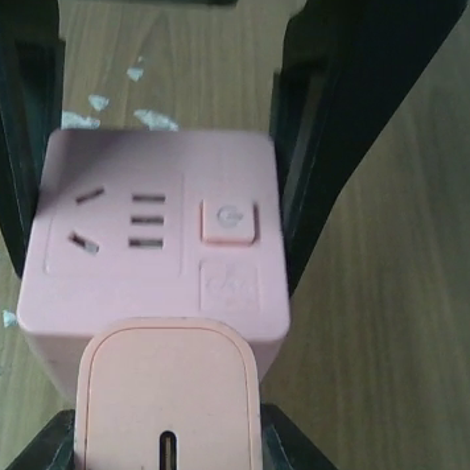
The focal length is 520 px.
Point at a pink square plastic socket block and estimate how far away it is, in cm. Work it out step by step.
Position in the image: (157, 223)
Edges: (25, 265), (284, 265)
Size in the image = 284 - 25 = 259 px
Real size ≈ 5.7 cm
Distance = focal length * real size / size in the image = 520 * 5.7 / 259 = 11.4 cm
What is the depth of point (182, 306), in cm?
11.0
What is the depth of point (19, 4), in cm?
10.9
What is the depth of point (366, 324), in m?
0.202
